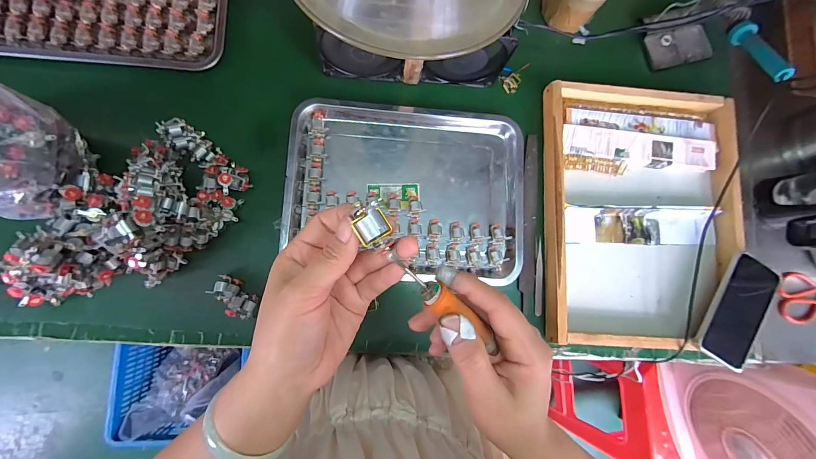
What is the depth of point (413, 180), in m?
0.506
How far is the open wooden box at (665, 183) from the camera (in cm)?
53.3
